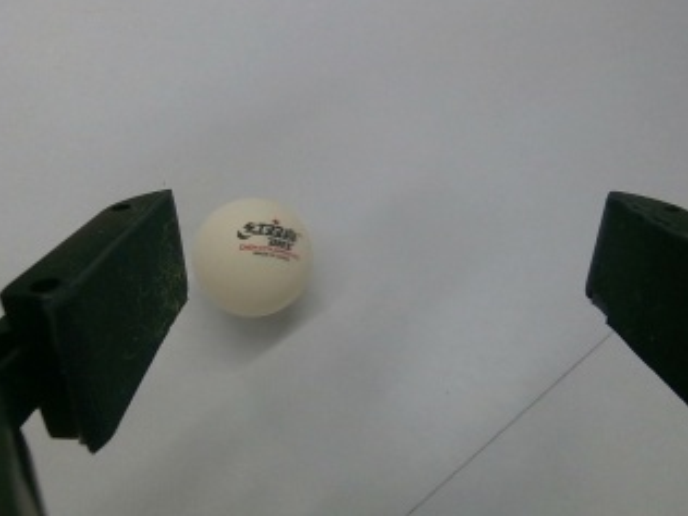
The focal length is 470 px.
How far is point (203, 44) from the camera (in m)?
0.226
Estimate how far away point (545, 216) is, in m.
0.203
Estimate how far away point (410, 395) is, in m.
0.165
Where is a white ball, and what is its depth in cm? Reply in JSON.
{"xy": [253, 249], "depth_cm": 14.0}
